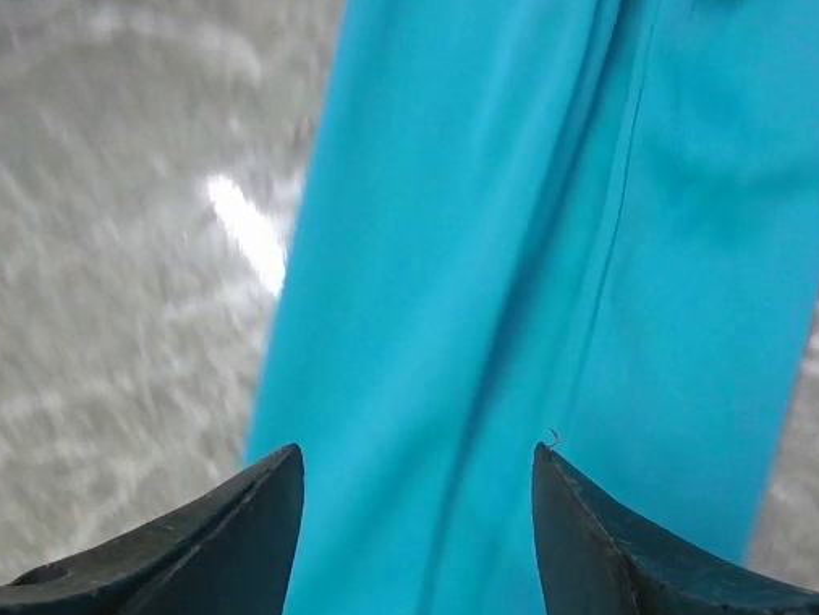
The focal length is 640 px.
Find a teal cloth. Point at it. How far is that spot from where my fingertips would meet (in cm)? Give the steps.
Where the fingertips would meet: at (414, 462), depth ≈ 14.9 cm
Teal cloth: at (570, 209), depth ≈ 26.7 cm
Ahead = object depth - fingertip depth = 26.7 - 14.9 = 11.8 cm
Right of the fingertips ≈ 6.2 cm
Down from the fingertips ≈ -9.2 cm
Total distance = √(ahead² + right² + down²) = √(11.8² + 6.2² + (-9.2)²) = 16.2 cm
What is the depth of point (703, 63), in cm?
25.4
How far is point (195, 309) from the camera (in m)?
0.32
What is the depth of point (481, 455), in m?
0.29
